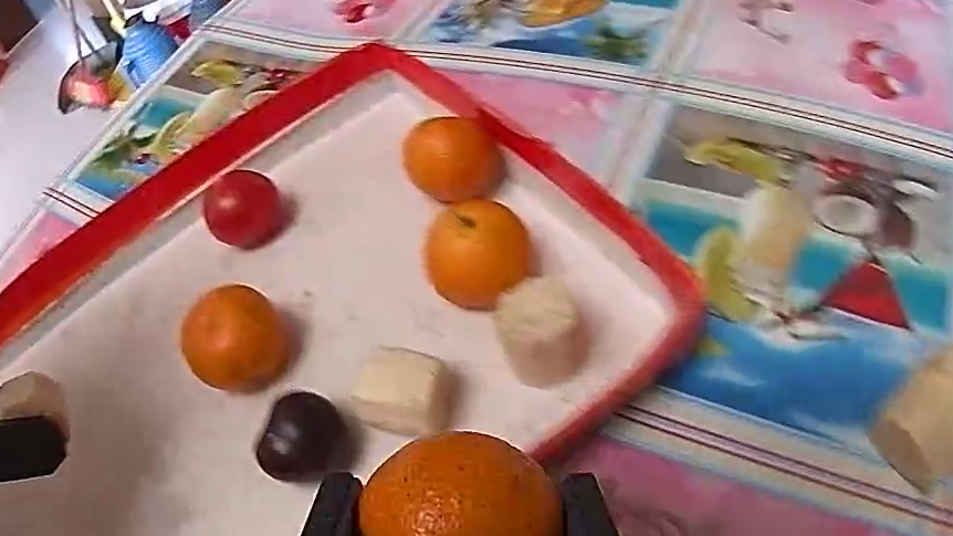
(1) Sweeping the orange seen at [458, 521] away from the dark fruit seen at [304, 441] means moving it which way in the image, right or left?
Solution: right
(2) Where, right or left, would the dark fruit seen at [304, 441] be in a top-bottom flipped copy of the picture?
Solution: left
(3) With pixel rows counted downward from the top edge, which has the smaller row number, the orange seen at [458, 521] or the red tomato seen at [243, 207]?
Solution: the red tomato
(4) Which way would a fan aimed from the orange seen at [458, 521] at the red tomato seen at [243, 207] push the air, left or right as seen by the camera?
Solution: left
